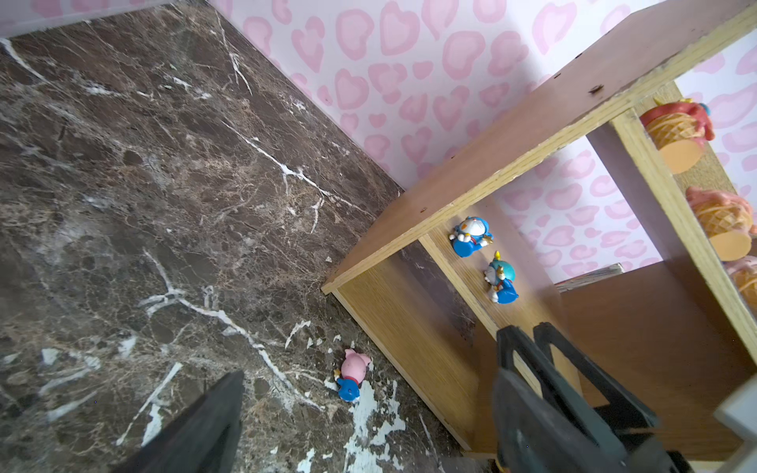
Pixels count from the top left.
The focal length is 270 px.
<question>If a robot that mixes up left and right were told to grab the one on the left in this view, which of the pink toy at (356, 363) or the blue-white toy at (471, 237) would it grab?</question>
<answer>the blue-white toy</answer>
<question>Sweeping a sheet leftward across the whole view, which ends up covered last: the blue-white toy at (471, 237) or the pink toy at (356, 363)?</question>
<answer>the pink toy</answer>
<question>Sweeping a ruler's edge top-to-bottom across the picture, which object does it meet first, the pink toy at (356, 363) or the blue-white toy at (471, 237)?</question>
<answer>the blue-white toy</answer>
